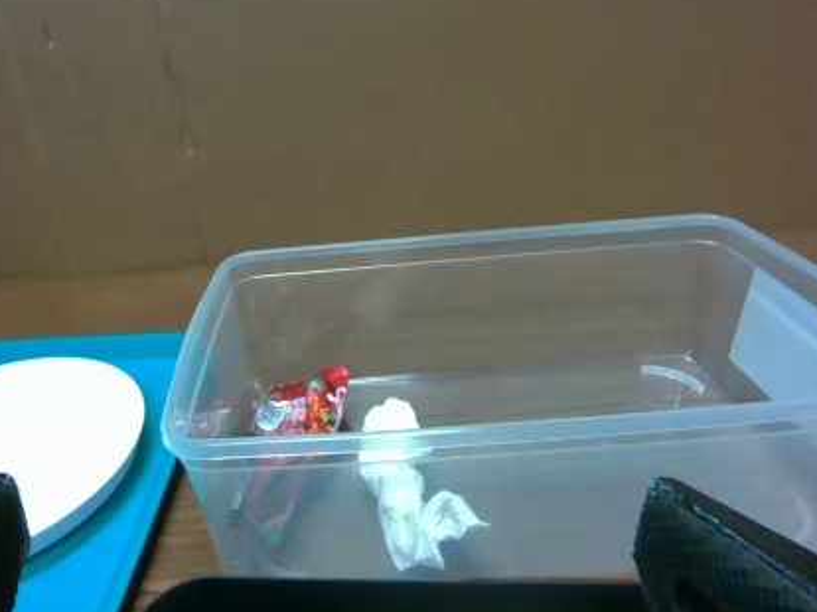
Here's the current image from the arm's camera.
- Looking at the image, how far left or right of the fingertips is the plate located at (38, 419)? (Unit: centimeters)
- About 19.5 centimeters left, I think.
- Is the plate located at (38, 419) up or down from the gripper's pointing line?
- In the end effector's frame, the vertical direction toward the plate located at (38, 419) is down.
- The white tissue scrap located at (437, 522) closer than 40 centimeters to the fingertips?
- Yep
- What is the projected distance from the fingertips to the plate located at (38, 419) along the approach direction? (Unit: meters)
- 0.273 meters more.
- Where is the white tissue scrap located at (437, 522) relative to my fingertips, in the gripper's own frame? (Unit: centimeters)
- The gripper should go 4.7 centimeters right, 14.2 centimeters down and 13.7 centimeters forward.
